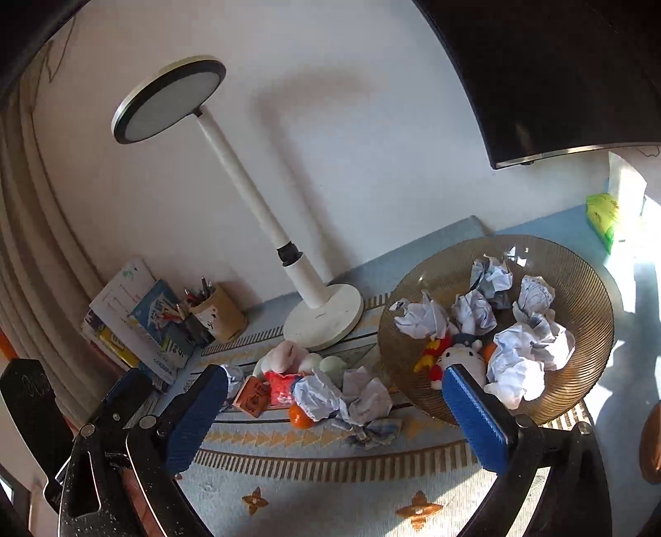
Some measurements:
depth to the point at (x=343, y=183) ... 43.3 cm
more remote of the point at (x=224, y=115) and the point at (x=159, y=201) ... the point at (x=159, y=201)
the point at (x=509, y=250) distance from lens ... 28.8 cm
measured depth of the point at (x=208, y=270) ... 58.3 cm
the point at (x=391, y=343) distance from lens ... 28.3 cm
